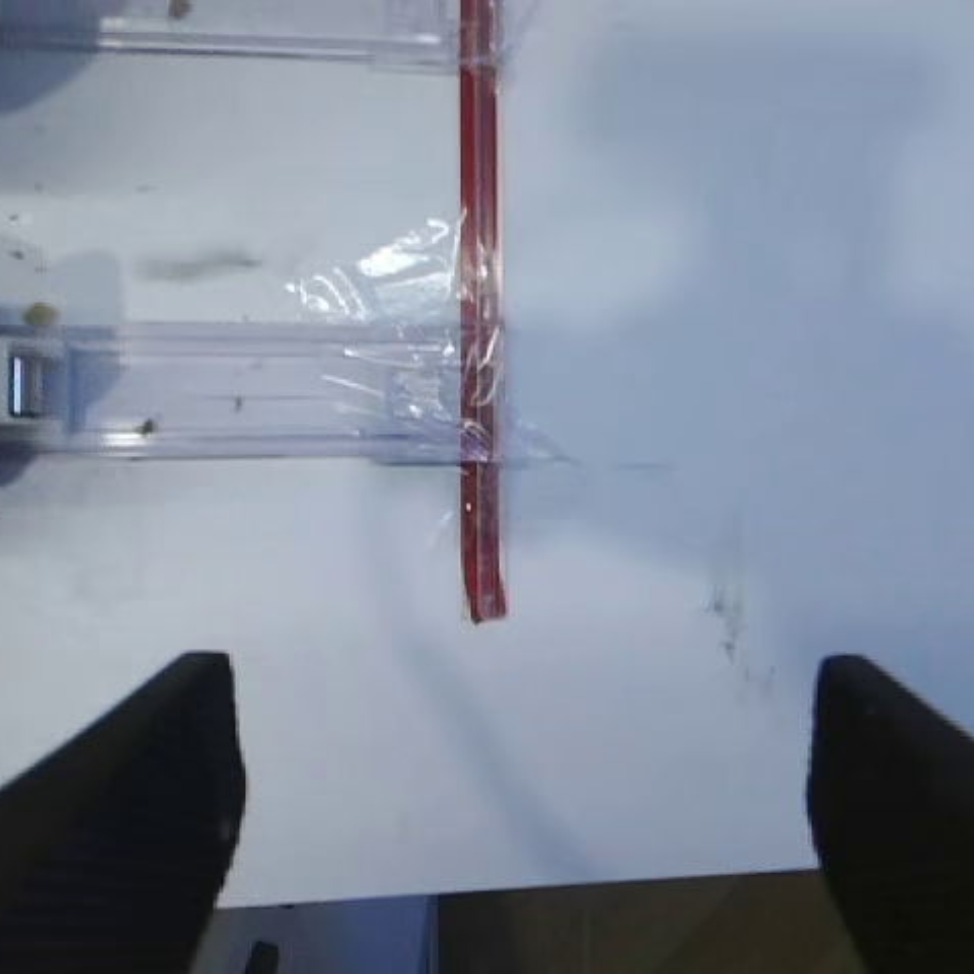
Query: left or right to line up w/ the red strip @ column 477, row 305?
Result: left
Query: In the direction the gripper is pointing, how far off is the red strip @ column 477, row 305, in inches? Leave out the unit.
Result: 7
